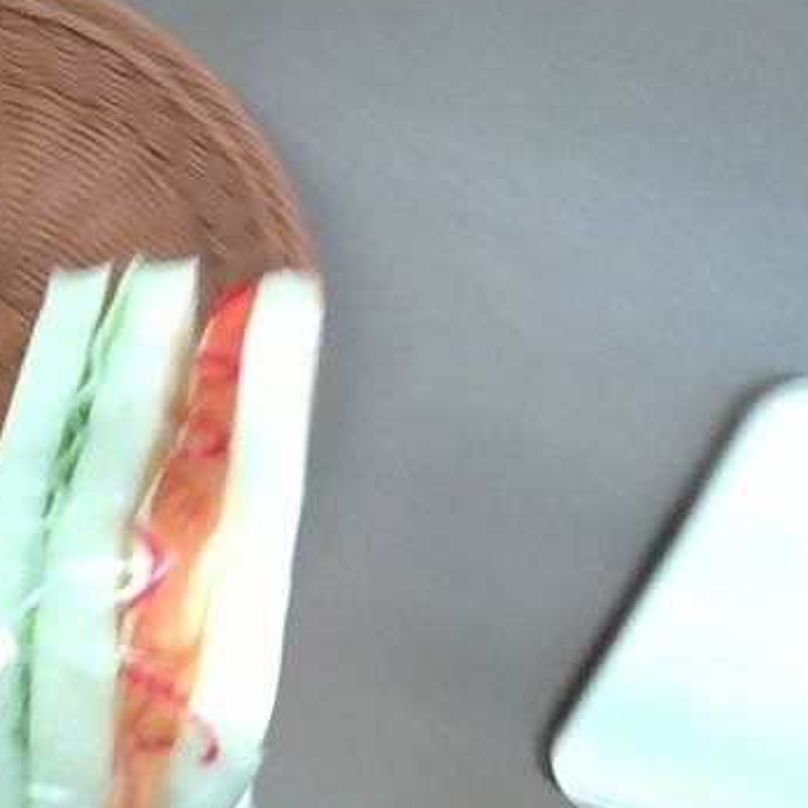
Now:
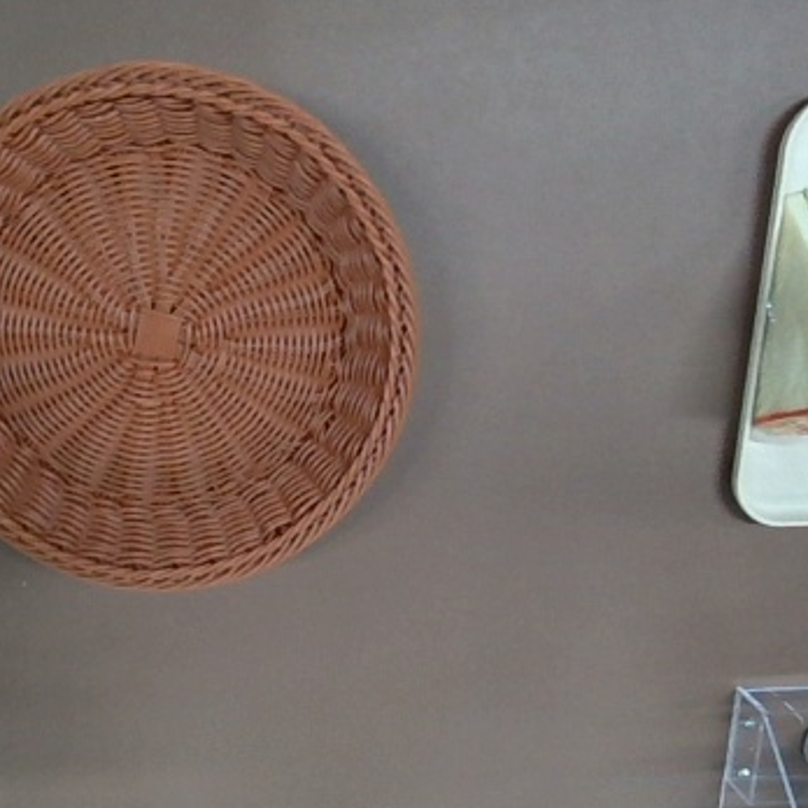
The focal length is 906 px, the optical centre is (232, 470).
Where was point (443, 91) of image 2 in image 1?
[433, 196]
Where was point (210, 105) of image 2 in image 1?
[158, 85]
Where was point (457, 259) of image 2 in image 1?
[371, 387]
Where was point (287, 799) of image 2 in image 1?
out of view
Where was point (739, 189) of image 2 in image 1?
[687, 442]
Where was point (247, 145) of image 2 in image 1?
[188, 155]
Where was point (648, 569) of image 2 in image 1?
[432, 794]
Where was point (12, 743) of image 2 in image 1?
out of view
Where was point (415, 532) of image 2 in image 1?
hidden
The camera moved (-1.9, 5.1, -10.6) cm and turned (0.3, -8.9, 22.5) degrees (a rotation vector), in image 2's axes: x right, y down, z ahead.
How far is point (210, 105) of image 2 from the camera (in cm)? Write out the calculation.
In image 1: (158, 85)
Lens distortion: small
With the camera's turn undone = (158, 85) rotated by (-0.3, 8.9, -22.5) degrees = (157, 125)
Disparity in x = 157 − 210 = -53 px
Pixels from centre = 157 − 232 = -75 px
Depth = (focal length × move right − pixels from centre × move ahead) / disparity = (906 × (-1.9) − (-75) × (-10.6)) / (-53) = (-1721.4 − 795) / (-53) = -2516.4 / (-53) = 47.5 cm
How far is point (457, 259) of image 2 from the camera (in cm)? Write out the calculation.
In image 1: (371, 387)
Lens distortion: small
With the camera's turn undone = (371, 387) rotated by (-0.3, 8.9, -22.5) degrees = (472, 313)
Disparity in y = 313 − 259 = 54 px
Pixels from centre = 313 − 470 = -157 px
Depth = (focal length × move down − pixels from centre × move ahead) / disparity = (906 × 5.1 − (-157) × (-10.6)) / 54 = (4620.6 − 1664.2) / 54 = 2956.4 / 54 = 54.7 cm
